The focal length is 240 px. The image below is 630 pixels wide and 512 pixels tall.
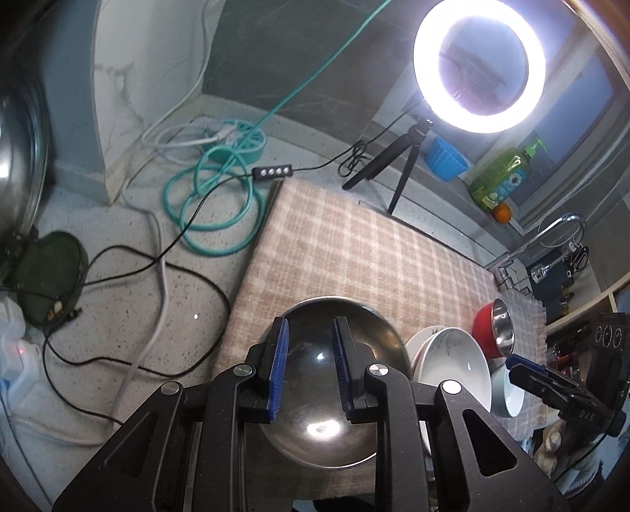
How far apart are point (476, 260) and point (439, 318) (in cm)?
34.6

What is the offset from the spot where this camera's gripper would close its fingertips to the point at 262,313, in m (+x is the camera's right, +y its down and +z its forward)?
(-0.049, 0.019, 0.110)

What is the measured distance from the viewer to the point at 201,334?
0.23 m

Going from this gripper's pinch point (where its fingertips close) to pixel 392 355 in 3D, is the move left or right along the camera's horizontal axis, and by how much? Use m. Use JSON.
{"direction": "right", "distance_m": 0.075}

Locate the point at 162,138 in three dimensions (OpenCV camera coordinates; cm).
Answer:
(-25.1, -20.6, 31.2)

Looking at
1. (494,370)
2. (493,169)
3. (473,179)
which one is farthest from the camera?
(473,179)

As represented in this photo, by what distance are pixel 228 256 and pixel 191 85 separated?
1.161 ft

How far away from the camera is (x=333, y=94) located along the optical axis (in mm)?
379

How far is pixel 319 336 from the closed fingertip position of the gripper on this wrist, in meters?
0.09

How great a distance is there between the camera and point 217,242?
0.29 m

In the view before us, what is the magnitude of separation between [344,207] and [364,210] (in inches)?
1.62

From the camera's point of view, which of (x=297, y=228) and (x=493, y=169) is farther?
(x=493, y=169)

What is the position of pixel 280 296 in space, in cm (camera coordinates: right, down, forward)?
(-3.3, 3.8, 25.8)

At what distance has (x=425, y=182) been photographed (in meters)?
0.50

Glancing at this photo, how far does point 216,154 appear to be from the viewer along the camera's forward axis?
1.137ft

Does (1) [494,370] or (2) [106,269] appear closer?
(2) [106,269]

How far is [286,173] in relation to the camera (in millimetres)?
359

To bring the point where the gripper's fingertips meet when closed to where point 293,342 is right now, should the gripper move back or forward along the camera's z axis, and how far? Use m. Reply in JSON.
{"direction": "forward", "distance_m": 0.068}

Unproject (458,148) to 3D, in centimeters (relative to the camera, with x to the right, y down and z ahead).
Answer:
(41.5, -31.6, 53.3)

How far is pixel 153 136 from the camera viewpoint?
287 mm

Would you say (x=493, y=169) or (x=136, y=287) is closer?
(x=136, y=287)

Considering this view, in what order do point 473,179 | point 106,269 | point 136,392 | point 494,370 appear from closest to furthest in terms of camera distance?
point 136,392, point 106,269, point 494,370, point 473,179

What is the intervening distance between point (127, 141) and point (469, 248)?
792 mm

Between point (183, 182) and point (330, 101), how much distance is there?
0.31m

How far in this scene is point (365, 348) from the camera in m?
0.09

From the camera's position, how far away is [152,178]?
296 mm

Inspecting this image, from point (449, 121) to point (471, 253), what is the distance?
402mm
